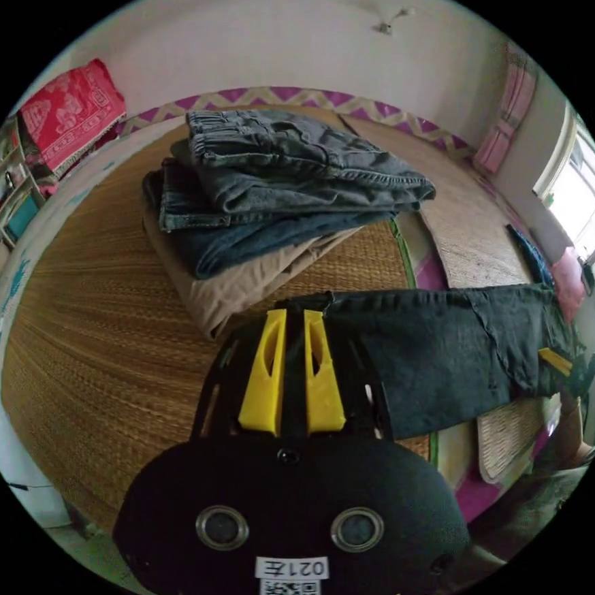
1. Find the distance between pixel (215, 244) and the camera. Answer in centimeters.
Around 16.9 cm
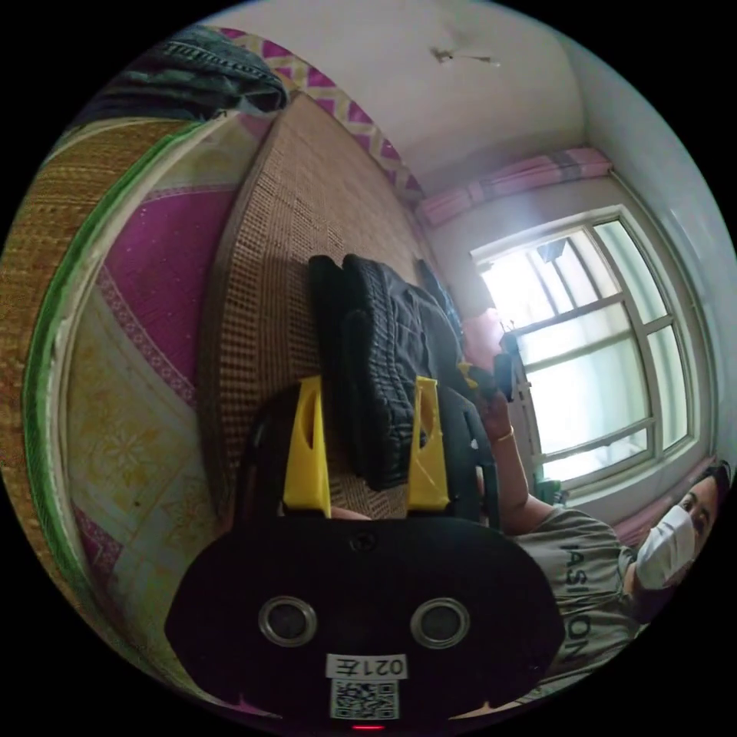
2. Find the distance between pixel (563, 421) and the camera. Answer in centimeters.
Around 122.9 cm
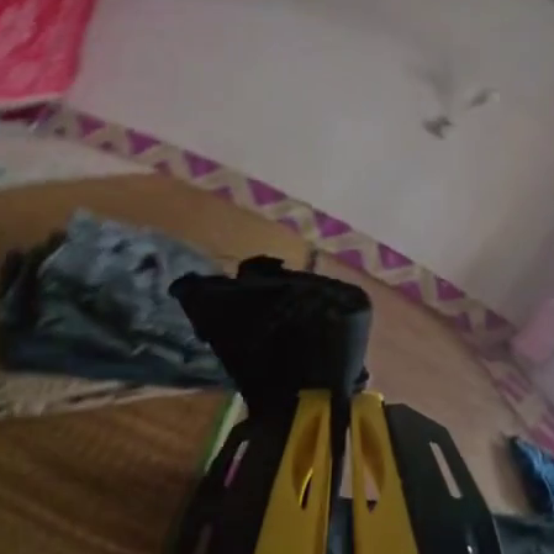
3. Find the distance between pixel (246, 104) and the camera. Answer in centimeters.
Around 188.0 cm
